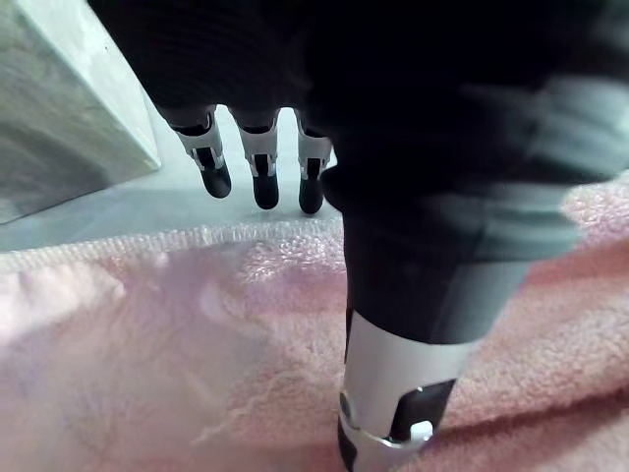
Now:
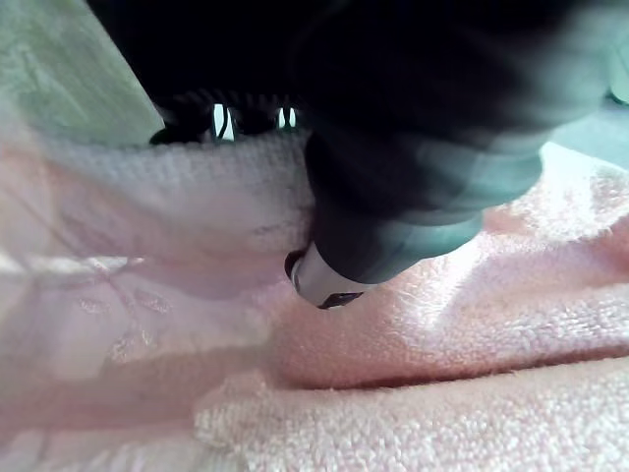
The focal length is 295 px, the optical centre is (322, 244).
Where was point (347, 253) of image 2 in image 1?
moved
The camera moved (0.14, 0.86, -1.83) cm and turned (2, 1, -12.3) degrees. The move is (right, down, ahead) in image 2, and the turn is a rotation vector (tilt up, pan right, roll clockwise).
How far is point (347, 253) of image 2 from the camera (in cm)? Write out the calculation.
Match in image 1: it moved, so can't triangulate
Depth ≈ 7.8 cm
